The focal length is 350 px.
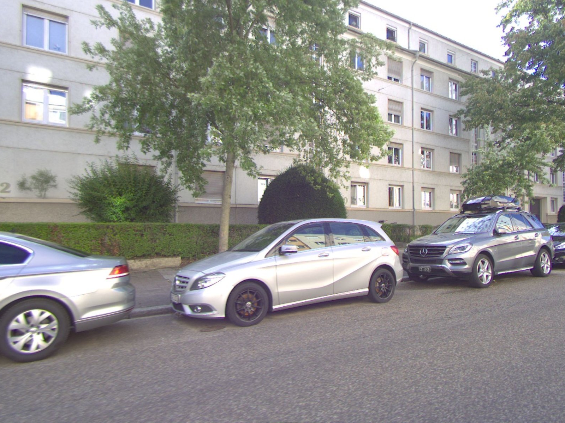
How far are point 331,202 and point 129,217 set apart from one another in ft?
25.3

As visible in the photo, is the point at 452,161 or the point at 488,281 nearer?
the point at 488,281

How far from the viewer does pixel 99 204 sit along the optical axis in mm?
11488

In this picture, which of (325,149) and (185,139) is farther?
(325,149)

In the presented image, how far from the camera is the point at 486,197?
700 inches

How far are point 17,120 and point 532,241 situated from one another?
61.6ft

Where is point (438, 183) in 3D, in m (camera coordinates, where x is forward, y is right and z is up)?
(27.90, 12.70, 2.16)

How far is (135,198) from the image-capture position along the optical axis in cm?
1149

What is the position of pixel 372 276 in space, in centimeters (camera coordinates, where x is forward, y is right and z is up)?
(629, 164, -115)

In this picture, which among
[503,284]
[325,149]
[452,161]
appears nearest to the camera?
[503,284]

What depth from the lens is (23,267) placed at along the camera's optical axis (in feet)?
12.9

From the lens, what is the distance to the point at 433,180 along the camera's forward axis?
90.6 feet

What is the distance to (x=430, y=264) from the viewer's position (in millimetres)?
7888

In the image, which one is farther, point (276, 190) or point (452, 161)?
point (452, 161)

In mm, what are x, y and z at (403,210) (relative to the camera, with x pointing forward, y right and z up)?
(25749, 9095, 75)

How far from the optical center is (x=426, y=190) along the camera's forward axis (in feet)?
92.3

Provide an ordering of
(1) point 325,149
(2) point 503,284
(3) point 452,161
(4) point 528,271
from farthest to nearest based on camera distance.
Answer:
(3) point 452,161
(1) point 325,149
(4) point 528,271
(2) point 503,284

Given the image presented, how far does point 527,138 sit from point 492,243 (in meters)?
16.5

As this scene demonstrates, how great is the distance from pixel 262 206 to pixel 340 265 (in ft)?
31.3

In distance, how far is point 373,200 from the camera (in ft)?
79.7

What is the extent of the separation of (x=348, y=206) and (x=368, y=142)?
41.9 feet

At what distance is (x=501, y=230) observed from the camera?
26.9 ft

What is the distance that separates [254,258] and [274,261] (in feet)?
1.10
